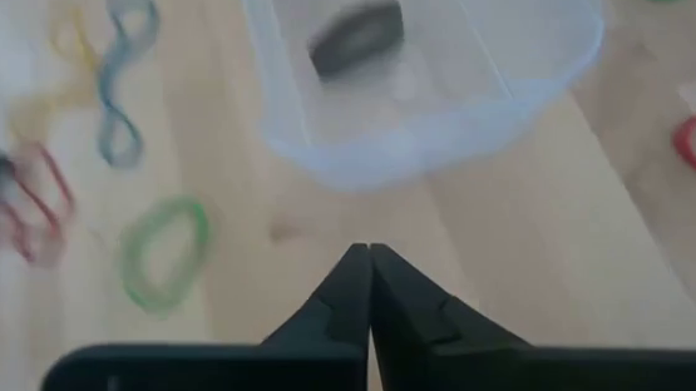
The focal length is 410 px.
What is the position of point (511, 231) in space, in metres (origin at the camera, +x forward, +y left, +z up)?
(0.217, -0.085, -0.019)

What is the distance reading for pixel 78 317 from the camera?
233 millimetres

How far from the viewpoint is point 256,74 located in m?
0.267

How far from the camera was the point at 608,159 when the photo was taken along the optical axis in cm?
22.1

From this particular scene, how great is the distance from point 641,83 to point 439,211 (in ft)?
0.431

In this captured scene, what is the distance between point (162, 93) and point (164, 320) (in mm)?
151

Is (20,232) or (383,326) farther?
(20,232)

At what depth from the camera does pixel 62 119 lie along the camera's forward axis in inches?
10.98

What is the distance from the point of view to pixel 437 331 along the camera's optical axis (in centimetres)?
6.3

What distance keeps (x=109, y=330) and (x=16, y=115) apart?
0.182 m

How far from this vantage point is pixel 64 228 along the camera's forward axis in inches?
9.94

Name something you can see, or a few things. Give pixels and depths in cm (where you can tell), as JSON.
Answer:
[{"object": "green band", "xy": [163, 251]}, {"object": "bin", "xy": [429, 92], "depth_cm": 24.5}]

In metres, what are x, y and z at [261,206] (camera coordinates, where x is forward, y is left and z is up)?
(0.239, 0.052, -0.006)

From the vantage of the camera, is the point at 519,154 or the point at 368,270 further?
the point at 519,154

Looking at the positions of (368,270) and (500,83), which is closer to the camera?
(368,270)

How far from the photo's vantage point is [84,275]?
0.241 metres

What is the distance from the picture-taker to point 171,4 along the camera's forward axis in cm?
29.7

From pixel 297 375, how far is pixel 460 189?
0.205 m
